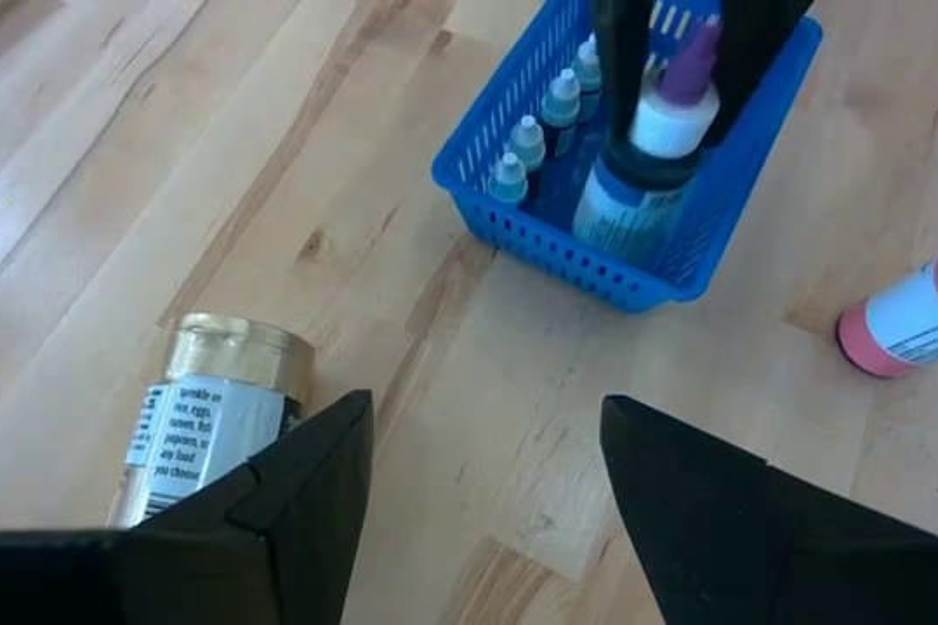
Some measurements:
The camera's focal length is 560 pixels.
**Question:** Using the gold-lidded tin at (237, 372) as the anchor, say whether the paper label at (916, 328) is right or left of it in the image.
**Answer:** right

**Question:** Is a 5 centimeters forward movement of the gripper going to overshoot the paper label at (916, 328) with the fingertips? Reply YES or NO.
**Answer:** NO

